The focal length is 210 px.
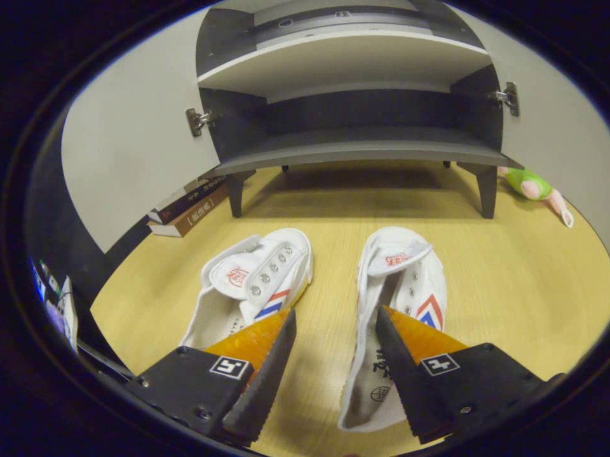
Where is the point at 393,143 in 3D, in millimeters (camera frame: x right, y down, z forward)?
(110, -126, 225)

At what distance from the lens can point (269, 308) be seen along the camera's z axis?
147mm

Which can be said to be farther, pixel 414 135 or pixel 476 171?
pixel 414 135

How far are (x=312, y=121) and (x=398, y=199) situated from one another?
0.320 meters

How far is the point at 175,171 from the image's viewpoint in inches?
9.29

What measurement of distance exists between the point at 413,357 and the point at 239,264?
15.5cm

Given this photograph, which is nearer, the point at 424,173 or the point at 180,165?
the point at 180,165

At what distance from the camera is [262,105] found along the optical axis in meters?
0.428

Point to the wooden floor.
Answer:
(511,279)

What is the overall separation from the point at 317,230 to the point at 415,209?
0.163m

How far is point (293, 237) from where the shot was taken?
23.9cm

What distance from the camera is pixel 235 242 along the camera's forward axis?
0.323 metres

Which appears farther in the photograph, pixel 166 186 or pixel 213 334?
pixel 166 186

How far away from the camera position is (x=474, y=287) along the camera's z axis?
15.6 centimetres

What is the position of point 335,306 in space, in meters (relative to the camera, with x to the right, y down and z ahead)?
(0.029, 0.090, 0.193)

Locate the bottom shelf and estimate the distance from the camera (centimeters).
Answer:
(359,149), 21.9 centimeters

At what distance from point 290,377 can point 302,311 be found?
0.083 meters

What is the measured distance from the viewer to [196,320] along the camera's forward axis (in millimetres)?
140

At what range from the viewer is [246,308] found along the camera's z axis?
5.49 inches
